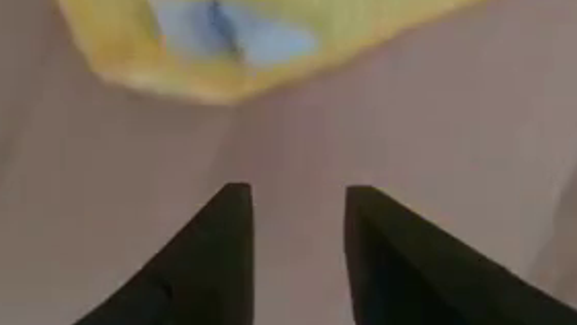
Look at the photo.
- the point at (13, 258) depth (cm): 15.8
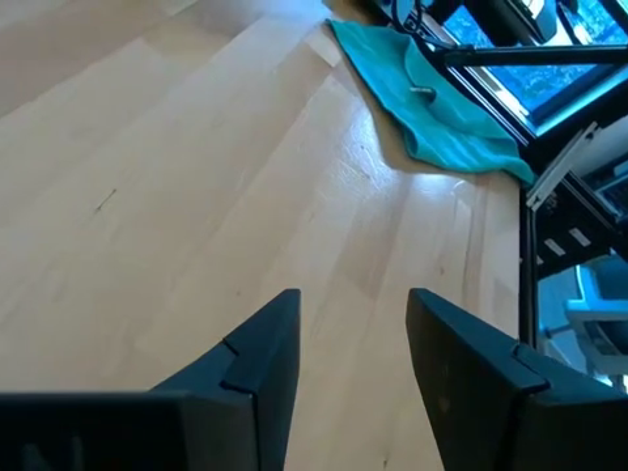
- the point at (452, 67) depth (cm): 63.2
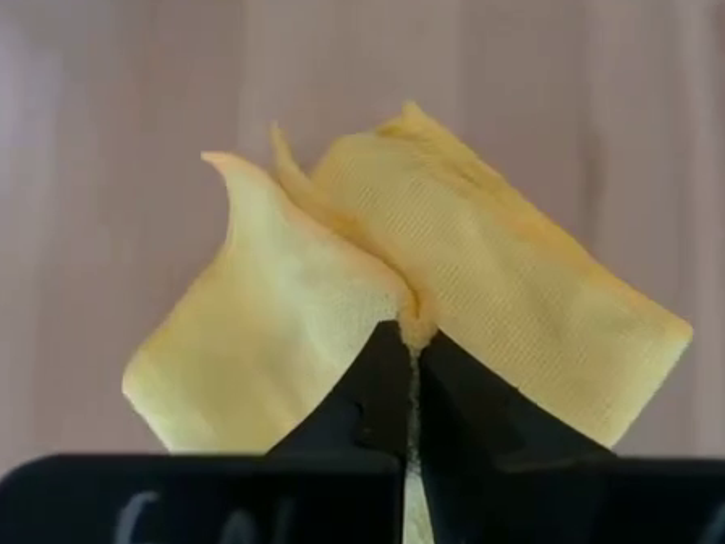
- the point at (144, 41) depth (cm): 24.5
